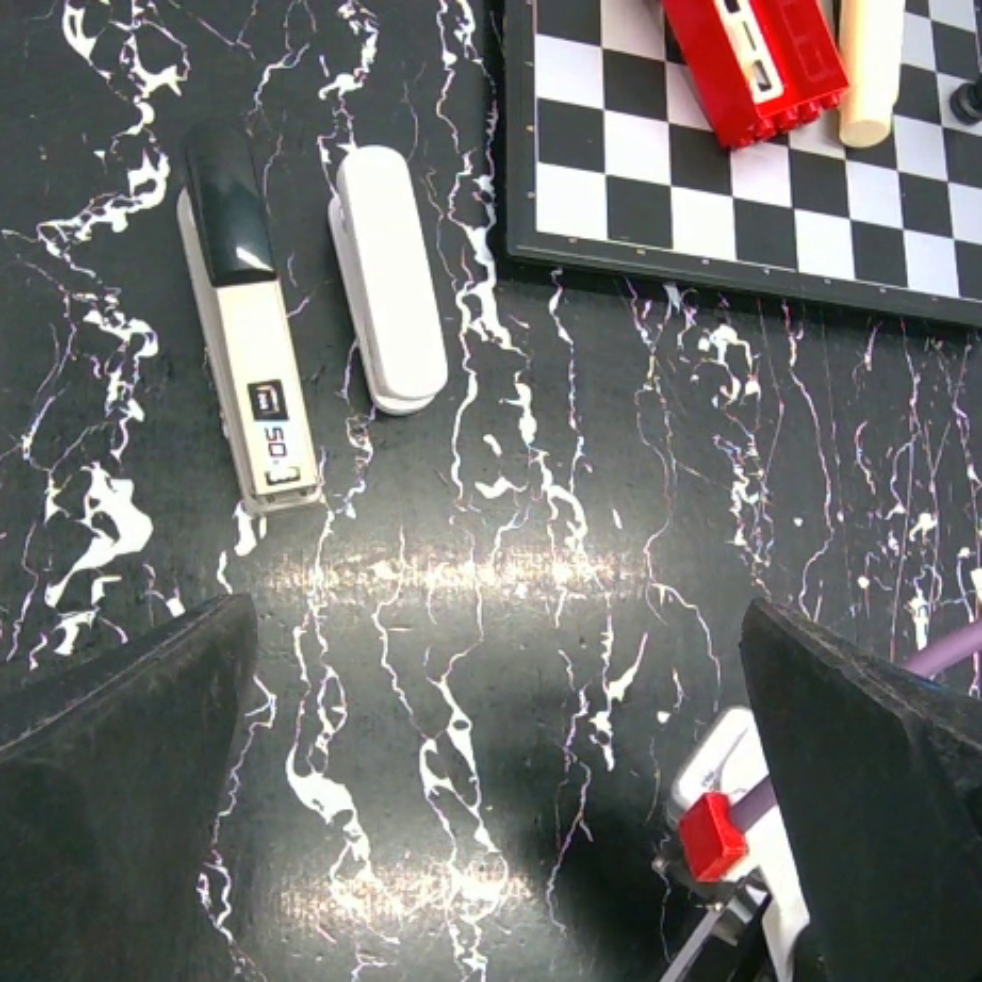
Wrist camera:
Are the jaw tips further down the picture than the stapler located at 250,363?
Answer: yes
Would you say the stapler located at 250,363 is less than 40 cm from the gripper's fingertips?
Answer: yes
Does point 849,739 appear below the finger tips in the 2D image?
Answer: yes
